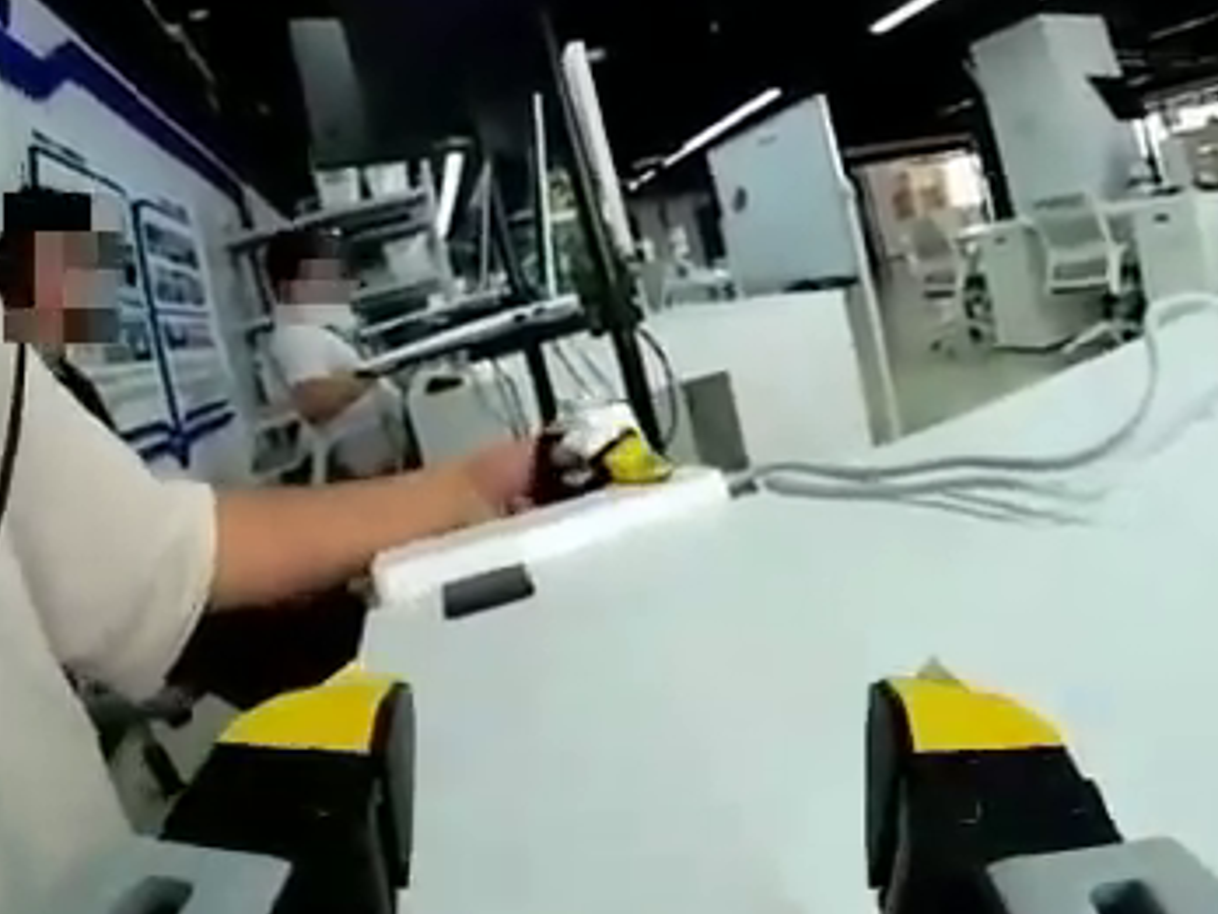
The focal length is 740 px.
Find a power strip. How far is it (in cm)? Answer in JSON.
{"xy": [411, 572], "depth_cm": 40.0}
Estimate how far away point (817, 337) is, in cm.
198.5
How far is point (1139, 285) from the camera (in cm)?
304.2
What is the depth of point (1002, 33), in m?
5.287
